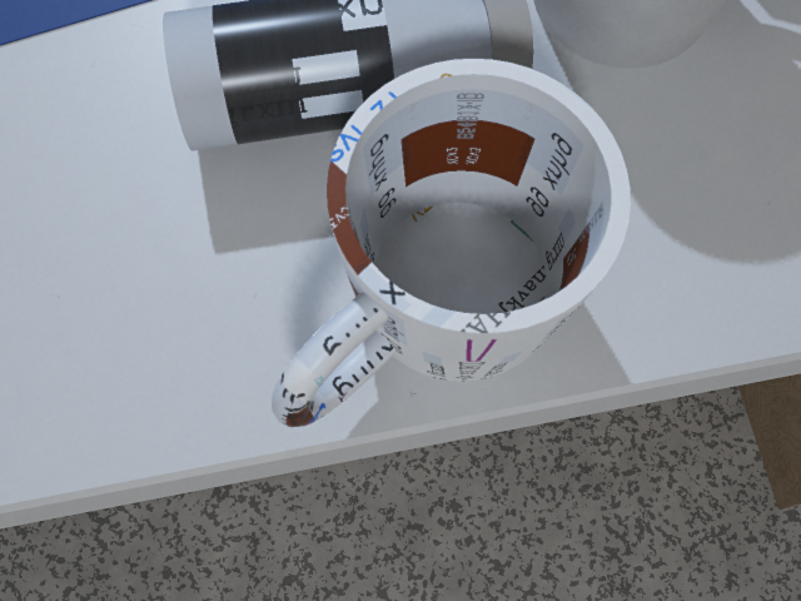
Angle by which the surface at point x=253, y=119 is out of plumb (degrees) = 16
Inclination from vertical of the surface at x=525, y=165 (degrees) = 5
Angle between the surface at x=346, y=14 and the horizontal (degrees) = 2
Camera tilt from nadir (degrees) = 20
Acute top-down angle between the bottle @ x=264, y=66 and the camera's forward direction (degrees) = 79
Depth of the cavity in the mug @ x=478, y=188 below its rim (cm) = 7
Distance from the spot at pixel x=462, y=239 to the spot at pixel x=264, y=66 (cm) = 8
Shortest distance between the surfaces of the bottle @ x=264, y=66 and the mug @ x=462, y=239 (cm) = 2
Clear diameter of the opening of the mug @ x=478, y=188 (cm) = 7
